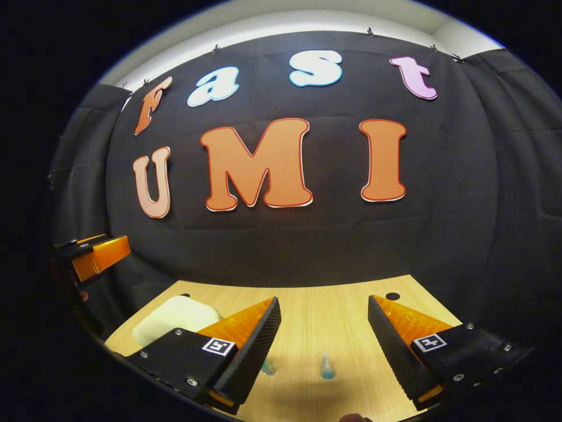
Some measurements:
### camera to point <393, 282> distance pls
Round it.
58 cm.

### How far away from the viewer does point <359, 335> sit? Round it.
37 cm.

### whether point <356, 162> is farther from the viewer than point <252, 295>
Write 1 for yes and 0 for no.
0

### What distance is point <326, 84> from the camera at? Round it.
46 cm.

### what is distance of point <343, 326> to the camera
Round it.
42 cm.

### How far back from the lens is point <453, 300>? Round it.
48 cm.

